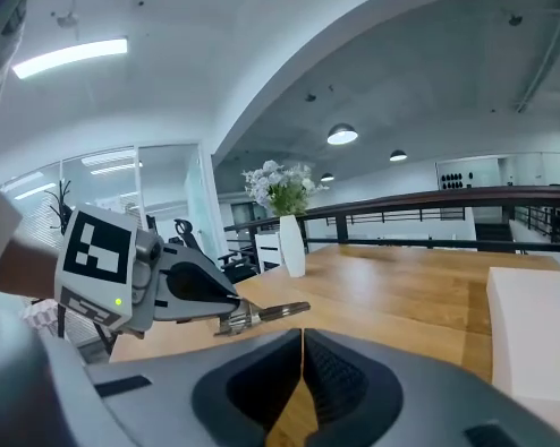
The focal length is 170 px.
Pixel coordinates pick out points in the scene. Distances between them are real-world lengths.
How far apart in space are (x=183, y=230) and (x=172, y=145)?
1500mm

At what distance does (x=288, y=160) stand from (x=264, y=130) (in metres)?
1.711

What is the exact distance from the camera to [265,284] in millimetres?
541

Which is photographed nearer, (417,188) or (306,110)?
(306,110)

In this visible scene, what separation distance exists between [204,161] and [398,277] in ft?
8.979

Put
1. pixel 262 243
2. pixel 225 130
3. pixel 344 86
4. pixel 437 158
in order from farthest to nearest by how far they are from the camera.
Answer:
pixel 437 158, pixel 344 86, pixel 225 130, pixel 262 243

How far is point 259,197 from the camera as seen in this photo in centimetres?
45.6

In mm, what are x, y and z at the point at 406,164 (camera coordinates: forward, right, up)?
(4415, 3886, 1974)

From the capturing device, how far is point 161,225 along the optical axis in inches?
163.58

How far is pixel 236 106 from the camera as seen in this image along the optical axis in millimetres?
1734

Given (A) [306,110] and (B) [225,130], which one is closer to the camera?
(B) [225,130]

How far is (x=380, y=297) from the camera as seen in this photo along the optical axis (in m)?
0.322

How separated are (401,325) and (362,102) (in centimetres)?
424.6

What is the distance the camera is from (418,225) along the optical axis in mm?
4504

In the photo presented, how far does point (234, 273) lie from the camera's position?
5.524ft

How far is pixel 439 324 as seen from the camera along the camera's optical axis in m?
0.182

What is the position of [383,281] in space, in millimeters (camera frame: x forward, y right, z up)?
(386, 275, -152)
